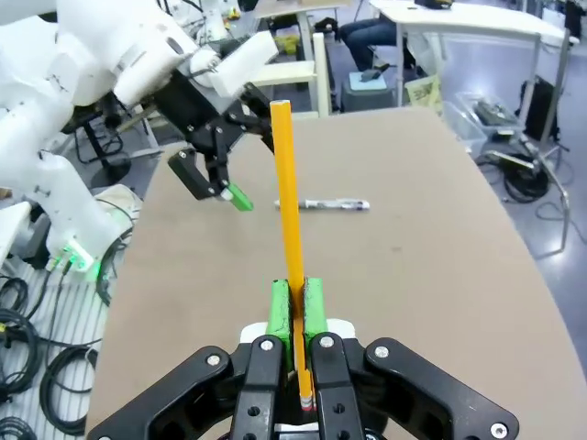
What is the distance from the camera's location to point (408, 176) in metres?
0.502

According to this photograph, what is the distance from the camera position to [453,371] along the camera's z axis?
0.295 meters

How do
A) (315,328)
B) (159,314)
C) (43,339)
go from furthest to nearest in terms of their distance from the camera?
(43,339)
(159,314)
(315,328)

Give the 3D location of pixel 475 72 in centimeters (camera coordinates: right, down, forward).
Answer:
(176.9, -151.0, 266.7)

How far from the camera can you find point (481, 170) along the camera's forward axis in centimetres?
170.0

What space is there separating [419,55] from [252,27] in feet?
4.435

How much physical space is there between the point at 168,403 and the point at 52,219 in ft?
2.225

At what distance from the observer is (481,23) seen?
1228 mm

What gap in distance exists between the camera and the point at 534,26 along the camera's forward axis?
125.7 cm

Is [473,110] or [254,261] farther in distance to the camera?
[473,110]

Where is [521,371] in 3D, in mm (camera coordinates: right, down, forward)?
(244, 155, 274)

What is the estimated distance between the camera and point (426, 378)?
0.271 feet

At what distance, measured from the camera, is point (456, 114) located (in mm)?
1980

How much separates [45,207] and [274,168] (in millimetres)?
471

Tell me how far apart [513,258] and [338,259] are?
0.772 ft

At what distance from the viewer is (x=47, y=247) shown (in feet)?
2.042

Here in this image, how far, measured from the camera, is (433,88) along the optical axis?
1891 millimetres

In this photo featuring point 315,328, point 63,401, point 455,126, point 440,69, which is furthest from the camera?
point 440,69

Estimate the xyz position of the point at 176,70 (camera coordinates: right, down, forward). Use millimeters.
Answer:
(-108, -144, 267)

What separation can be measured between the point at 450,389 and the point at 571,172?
231.1 centimetres

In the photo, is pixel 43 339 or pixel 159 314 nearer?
pixel 159 314

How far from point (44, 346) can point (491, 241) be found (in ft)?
2.713

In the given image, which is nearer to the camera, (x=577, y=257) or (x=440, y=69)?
(x=577, y=257)
